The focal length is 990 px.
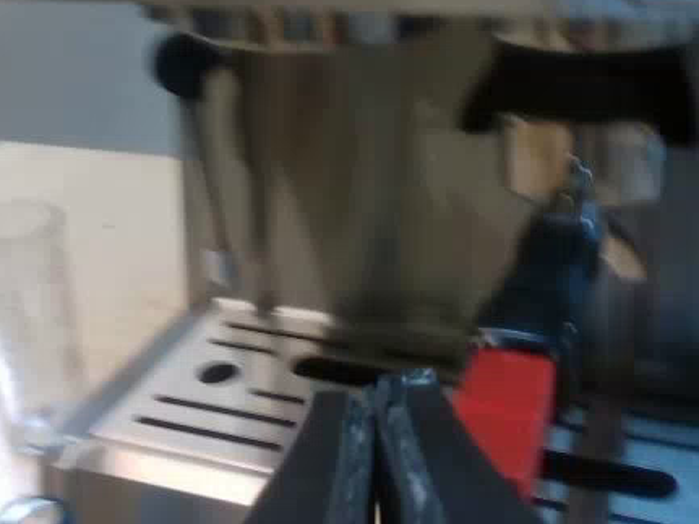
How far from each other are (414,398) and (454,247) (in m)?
0.323

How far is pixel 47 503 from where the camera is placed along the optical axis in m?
0.346

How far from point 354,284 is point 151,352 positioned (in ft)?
0.324

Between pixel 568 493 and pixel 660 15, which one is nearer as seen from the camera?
pixel 660 15

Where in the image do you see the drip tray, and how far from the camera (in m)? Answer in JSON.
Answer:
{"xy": [235, 408], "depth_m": 0.411}

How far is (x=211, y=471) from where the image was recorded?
14.92 inches

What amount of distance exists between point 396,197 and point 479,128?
0.314 feet

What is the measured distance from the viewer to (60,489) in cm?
39.5

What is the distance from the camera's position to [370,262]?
0.449 meters

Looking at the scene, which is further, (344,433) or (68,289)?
(68,289)

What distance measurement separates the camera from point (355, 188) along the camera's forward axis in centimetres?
43.6

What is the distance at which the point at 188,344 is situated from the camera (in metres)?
0.460

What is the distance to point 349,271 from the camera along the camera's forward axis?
1.493 ft

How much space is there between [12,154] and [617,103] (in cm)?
68.6

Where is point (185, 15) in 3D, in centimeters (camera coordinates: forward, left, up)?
(31.6, 5.2, 7.9)

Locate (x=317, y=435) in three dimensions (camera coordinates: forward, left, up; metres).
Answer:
(0.105, 0.003, -0.018)

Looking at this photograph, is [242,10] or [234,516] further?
[234,516]

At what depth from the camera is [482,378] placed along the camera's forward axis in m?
0.299

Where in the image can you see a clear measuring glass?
(18,310)
